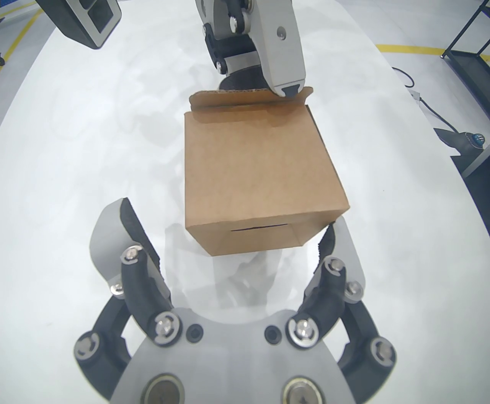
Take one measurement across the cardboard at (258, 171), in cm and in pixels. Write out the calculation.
Actual span ≈ 7.7 cm
Edges: (184, 174), (334, 168)
Apparent span = √((334 − 184)² + (174 − 168)²) = 150 px
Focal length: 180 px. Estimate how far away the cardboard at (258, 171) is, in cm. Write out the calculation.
Depth = focal length × actual span / apparent span = 180 × 7.7 / 150 = 9.2 cm
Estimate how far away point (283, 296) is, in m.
0.153
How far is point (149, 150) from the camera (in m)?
0.205
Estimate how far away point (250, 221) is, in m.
0.087
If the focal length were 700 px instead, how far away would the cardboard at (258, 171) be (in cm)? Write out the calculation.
Depth = focal length × actual span / apparent span = 700 × 7.7 / 150 = 35.9 cm
